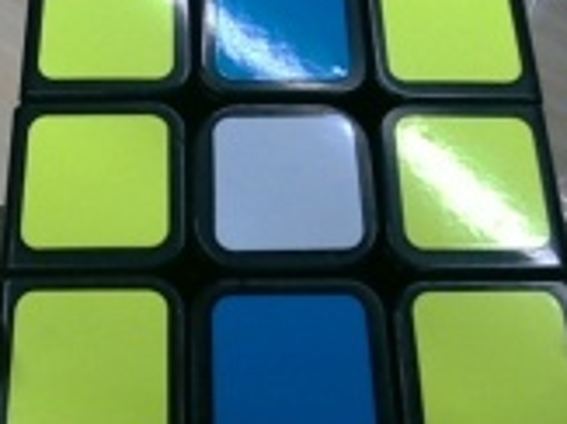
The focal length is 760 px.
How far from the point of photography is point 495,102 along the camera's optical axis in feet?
0.291

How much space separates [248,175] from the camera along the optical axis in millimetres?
82

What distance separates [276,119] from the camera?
84 mm

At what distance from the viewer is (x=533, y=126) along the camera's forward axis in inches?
3.49

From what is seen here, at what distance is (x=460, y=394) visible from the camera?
75 millimetres

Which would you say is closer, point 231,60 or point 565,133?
point 231,60

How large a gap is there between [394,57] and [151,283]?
3.8cm

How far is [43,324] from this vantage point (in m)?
0.074

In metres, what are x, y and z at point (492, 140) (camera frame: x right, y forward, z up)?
(0.023, 0.087, 0.008)

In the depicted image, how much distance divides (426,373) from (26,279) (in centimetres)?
4.1

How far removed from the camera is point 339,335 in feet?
0.249

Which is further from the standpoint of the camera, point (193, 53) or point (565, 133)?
point (565, 133)

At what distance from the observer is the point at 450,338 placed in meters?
0.077

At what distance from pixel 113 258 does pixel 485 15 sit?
2.06 inches

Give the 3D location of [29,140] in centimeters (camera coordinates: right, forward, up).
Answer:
(-2.8, 8.1, 0.8)

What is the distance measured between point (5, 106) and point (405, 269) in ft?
0.481

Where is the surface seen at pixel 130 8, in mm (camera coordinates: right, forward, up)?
(-18, 88, 24)

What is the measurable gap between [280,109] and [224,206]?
0.013 meters

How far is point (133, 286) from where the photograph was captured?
7.6 centimetres

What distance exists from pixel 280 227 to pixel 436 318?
18mm
